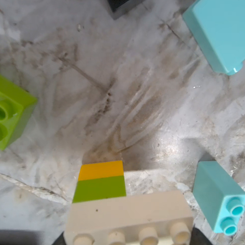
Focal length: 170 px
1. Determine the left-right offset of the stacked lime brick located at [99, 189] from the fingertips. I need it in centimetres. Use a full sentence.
The left/right gap between the gripper fingers and the stacked lime brick located at [99, 189] measures 2 centimetres to the left.
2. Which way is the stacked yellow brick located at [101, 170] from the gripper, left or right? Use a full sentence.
To bring the tool in line with the stacked yellow brick located at [101, 170], nudge it left.
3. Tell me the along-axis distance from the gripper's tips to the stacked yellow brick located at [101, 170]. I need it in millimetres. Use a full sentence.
The forward distance from the fingertips along the gripper's pointing direction to the stacked yellow brick located at [101, 170] is 36 millimetres.
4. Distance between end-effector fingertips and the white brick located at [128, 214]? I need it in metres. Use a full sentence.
The white brick located at [128, 214] sits 0.02 metres from the gripper's fingertips.
